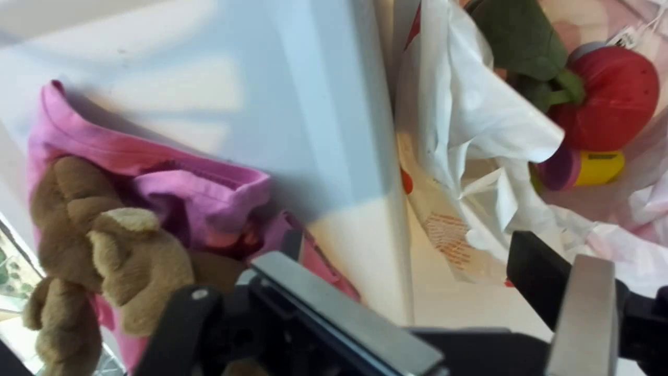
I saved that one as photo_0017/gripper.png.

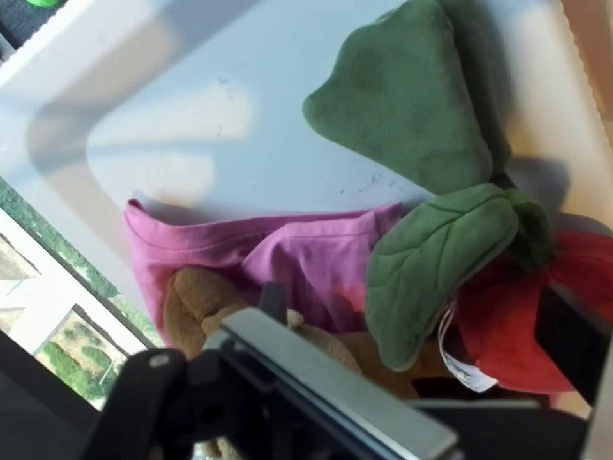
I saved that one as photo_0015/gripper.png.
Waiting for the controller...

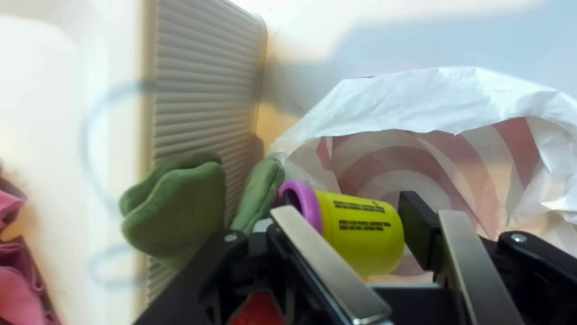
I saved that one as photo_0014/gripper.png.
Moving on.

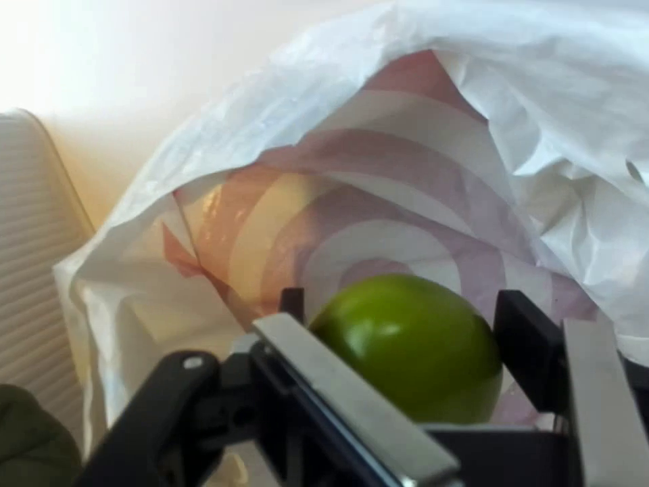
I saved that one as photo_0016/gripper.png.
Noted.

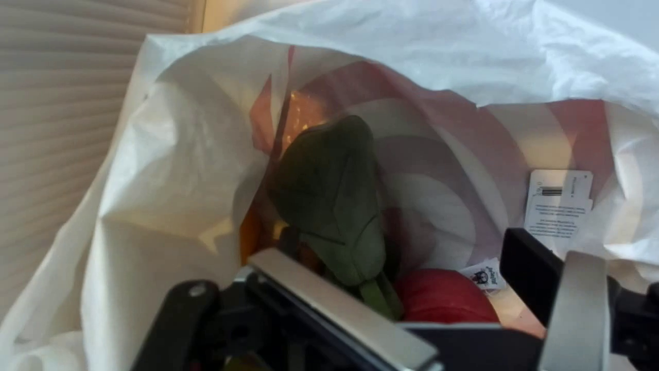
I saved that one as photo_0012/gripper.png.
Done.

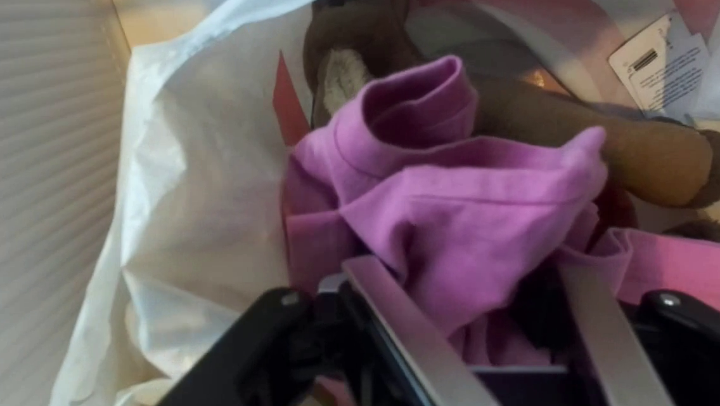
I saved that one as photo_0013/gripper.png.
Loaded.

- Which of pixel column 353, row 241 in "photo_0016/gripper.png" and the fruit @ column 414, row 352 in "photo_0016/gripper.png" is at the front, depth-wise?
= fruit @ column 414, row 352 in "photo_0016/gripper.png"
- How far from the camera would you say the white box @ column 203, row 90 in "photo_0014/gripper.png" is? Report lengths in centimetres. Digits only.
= 22.0
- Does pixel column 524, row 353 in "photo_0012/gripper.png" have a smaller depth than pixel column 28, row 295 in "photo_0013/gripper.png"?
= yep
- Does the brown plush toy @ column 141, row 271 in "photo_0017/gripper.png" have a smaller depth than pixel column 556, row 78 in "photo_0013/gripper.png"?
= yep
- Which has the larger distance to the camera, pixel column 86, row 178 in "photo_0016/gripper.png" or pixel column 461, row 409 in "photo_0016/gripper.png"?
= pixel column 86, row 178 in "photo_0016/gripper.png"
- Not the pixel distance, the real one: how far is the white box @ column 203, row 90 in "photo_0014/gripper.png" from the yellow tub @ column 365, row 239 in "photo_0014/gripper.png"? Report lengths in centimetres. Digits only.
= 14.2
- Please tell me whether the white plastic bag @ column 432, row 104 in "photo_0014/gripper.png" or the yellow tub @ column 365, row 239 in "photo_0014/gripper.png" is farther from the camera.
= white plastic bag
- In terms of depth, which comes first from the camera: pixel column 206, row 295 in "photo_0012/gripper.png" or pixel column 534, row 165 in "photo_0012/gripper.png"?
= pixel column 206, row 295 in "photo_0012/gripper.png"
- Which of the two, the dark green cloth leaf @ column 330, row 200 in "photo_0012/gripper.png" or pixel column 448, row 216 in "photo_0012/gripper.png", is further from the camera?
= pixel column 448, row 216 in "photo_0012/gripper.png"
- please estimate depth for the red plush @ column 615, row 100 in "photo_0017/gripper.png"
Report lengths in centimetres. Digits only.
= 30.2
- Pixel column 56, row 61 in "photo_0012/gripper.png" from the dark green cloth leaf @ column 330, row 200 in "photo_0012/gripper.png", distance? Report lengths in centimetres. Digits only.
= 12.5
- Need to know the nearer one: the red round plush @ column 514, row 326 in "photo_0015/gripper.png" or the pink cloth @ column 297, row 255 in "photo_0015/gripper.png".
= red round plush
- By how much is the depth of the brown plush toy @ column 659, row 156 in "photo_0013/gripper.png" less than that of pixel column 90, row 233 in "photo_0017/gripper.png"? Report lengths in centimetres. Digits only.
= 2.7
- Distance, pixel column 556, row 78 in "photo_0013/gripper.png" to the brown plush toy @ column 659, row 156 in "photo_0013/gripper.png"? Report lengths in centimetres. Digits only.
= 6.7
